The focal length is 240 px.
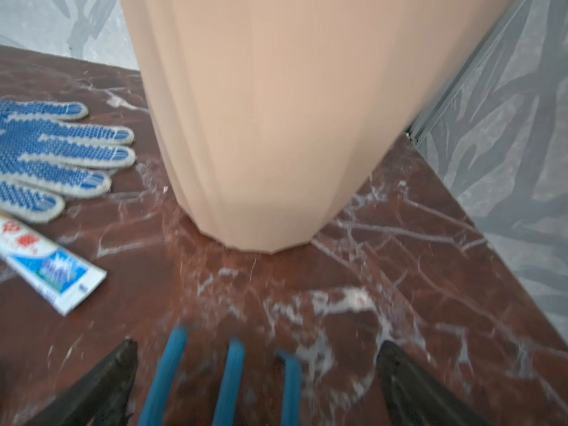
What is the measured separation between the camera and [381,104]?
104 mm

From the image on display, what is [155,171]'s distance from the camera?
22.4cm

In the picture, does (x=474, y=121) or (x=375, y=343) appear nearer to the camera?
(x=375, y=343)

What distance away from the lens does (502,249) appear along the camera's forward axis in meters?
0.35

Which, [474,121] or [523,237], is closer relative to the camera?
[523,237]

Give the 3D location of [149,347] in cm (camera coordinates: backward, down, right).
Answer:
(-13.1, 7.3, -7.9)

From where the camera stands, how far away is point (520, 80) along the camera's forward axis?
14.19 inches

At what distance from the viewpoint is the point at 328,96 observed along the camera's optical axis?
0.09 meters

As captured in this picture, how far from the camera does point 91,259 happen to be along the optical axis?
6.00 inches

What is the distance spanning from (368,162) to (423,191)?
23.0 centimetres

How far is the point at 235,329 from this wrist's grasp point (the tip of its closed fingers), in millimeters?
64

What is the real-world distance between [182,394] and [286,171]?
12.4cm

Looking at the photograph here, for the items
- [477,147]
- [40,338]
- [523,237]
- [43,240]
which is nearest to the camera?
[40,338]

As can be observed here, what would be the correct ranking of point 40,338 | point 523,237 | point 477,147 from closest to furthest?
point 40,338
point 523,237
point 477,147

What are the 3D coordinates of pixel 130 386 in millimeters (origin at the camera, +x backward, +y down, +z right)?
(-84, 62, -59)

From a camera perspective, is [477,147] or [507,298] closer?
[507,298]

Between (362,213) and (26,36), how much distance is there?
21.88 inches

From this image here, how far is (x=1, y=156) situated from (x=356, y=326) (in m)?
0.32

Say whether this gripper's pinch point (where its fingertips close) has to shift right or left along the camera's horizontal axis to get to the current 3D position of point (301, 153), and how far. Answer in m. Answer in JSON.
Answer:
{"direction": "right", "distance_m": 0.019}

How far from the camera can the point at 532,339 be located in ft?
0.72

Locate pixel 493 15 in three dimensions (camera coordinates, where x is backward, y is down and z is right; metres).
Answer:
(-0.099, -0.068, 0.076)

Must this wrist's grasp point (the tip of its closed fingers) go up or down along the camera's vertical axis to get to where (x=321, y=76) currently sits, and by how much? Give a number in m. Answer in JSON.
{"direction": "up", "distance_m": 0.097}

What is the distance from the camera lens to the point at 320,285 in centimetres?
19.3

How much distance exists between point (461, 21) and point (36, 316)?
23.9cm

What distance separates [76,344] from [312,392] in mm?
138

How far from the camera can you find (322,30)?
0.08 m

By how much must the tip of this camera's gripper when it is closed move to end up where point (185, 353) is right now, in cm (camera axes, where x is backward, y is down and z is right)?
(-4.0, 2.6, -4.7)
